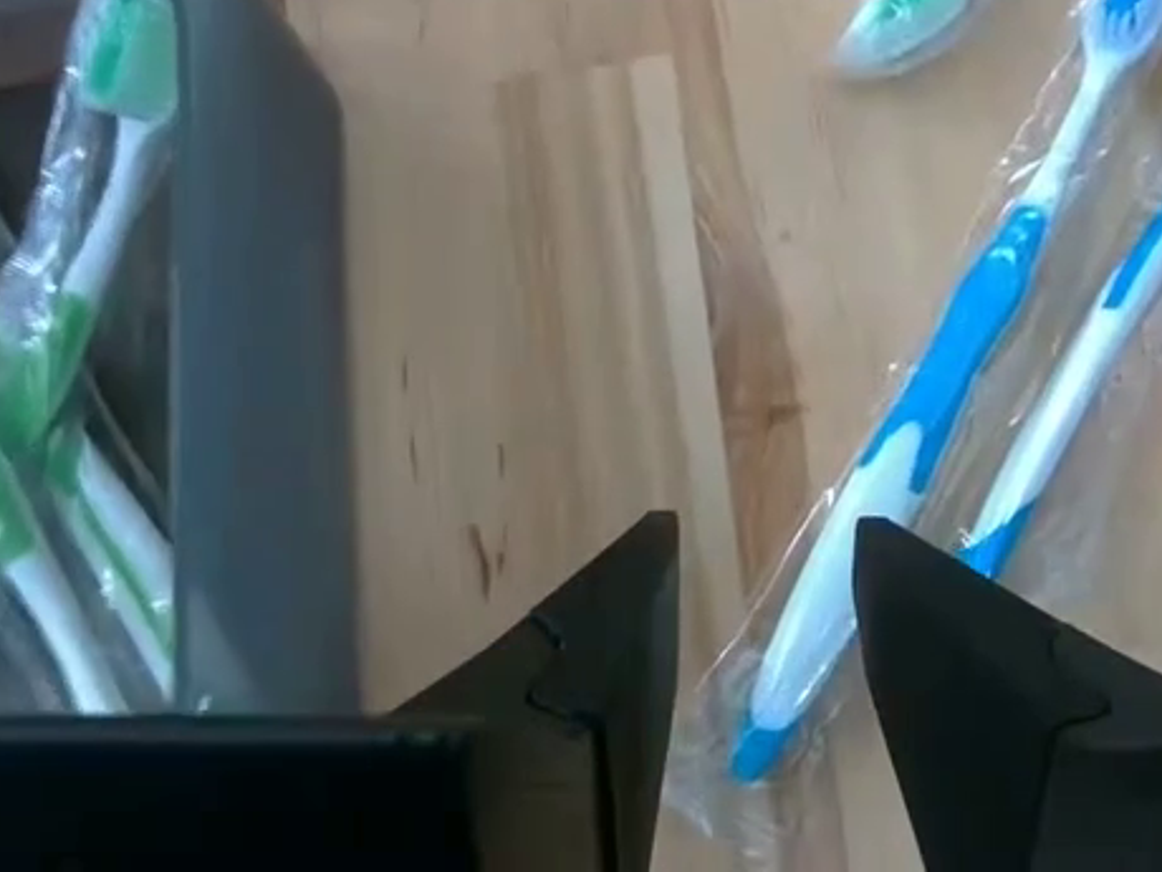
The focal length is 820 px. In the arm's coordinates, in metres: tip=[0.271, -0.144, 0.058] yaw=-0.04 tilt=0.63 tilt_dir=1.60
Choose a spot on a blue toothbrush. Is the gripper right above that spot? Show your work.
Blue toothbrush: at (1132, 286)
Going straight down, the gripper lands at: (760, 596)
Error right in the picture ≈ 0.072 m
Error up in the picture ≈ 0.055 m
Picture right, in the arm's axes = (cos(yaw), sin(yaw)) = (cos(-0.04), sin(-0.04)) = (0.999, -0.040)
Picture up, in the arm's axes = (-sin(yaw), cos(yaw)) = (0.040, 0.999)
Move = error right · picture right + error up · picture up = 0.072 · (0.999, -0.040) + 0.055 · (0.040, 0.999) = (0.074, 0.052) m
Target = tip + move = (0.271, -0.144) + (0.074, 0.052) = (0.345, -0.092) m
Distance to move = √(0.074² + 0.052²) = 0.090 m
Lined up (within 0.02 m)? 0.090 ≥ 0.02, so no
